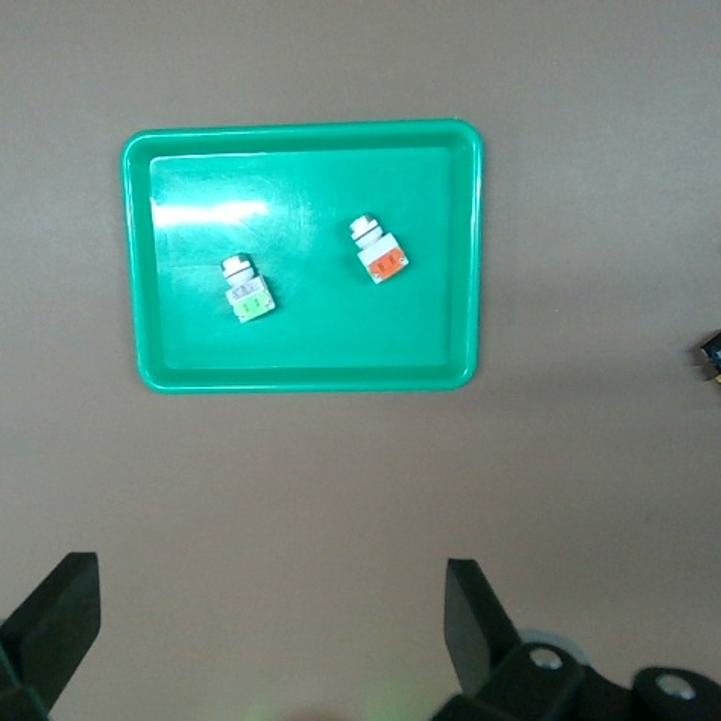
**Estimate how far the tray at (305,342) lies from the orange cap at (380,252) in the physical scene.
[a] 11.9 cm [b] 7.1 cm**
[a]

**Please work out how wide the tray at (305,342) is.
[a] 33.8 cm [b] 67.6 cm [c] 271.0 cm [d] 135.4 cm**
[a]

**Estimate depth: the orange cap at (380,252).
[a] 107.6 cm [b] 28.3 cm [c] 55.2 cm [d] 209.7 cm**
[c]

